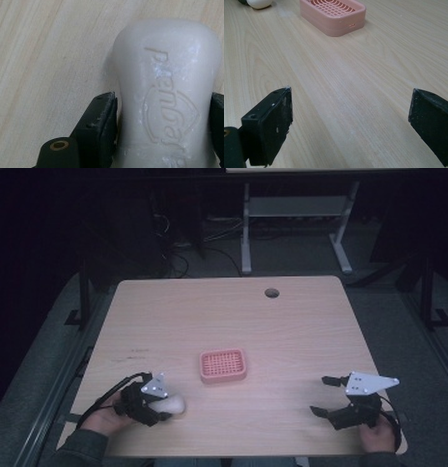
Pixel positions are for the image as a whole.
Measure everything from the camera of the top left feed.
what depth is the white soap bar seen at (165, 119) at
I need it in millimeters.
Maybe 70 mm.
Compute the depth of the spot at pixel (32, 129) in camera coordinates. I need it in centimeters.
The depth is 12.4 cm.
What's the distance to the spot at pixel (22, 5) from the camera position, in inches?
Looks like 5.6 in.
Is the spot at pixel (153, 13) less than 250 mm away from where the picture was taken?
yes
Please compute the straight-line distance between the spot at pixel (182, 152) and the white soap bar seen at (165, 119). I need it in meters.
Just about 0.013 m.
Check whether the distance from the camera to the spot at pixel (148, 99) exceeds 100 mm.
no
